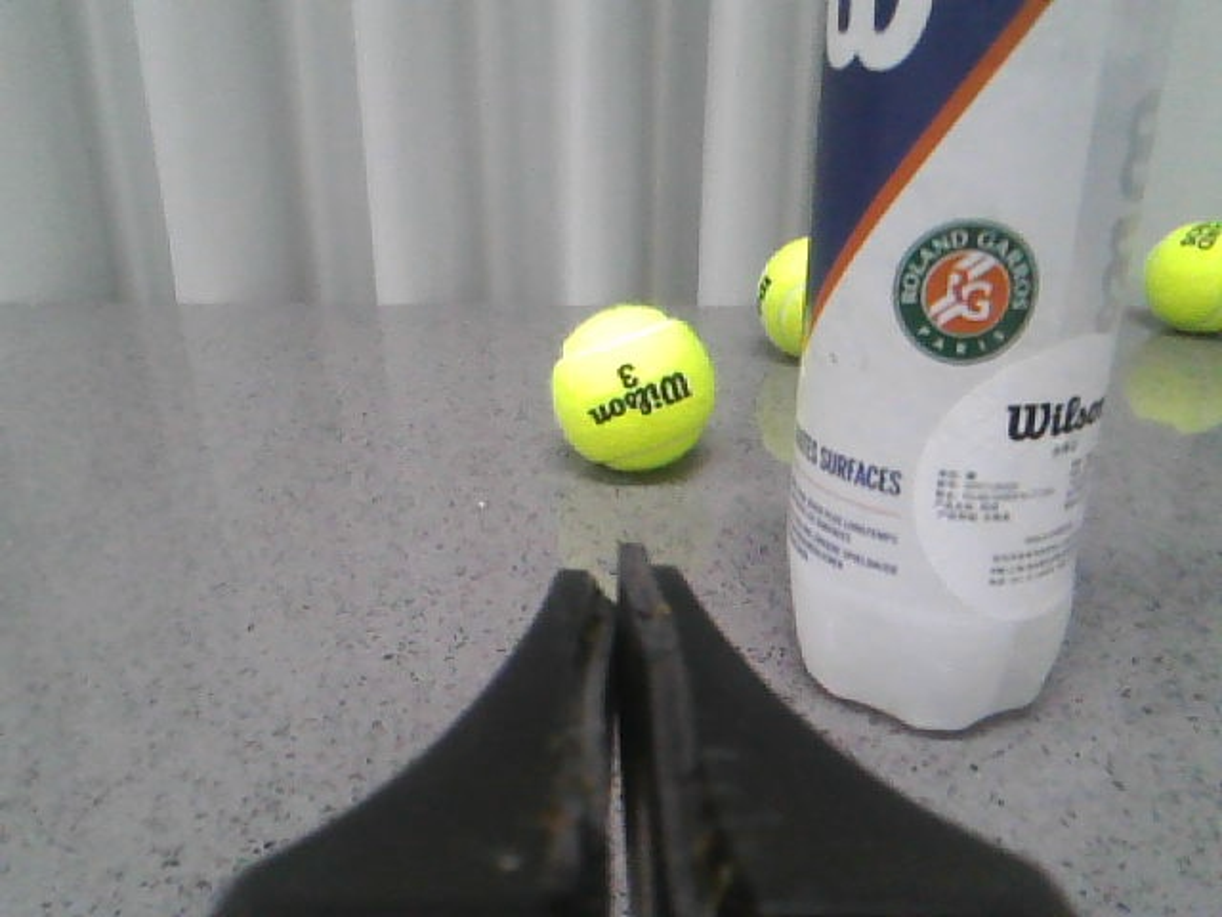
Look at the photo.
the Wilson ball width (real):
6.6 centimeters.
the tennis can depth estimate:
21.0 centimeters.
